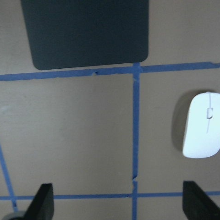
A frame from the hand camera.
**How much more must the gripper move forward for its fingers to be level with the mouse at (206,125), in mm? Digits only.**
156

**In the gripper's frame of reference, is the mouse at (206,125) up or down from the jaws' axis, and how much, in mm? Digits only. Use signs: + is up.**
+21

**In this picture, the mouse at (206,125) is left of the gripper or right?**
right

